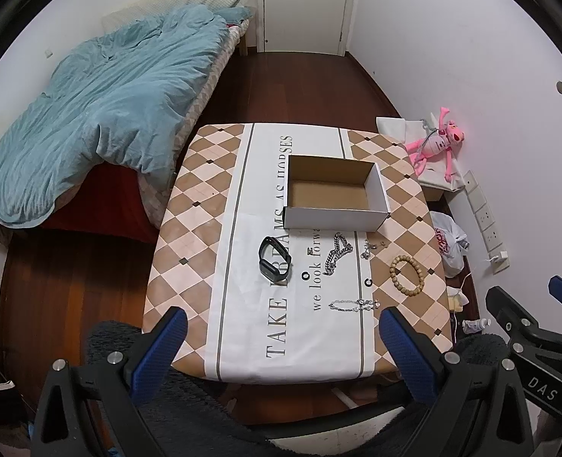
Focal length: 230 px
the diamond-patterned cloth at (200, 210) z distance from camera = 44 cm
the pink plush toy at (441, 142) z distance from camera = 81 cm
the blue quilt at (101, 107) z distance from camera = 38 cm
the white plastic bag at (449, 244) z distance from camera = 72 cm
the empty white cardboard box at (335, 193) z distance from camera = 47 cm
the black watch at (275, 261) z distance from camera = 40 cm
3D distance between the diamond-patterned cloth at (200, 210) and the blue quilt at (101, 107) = 38 cm
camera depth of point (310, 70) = 172 cm
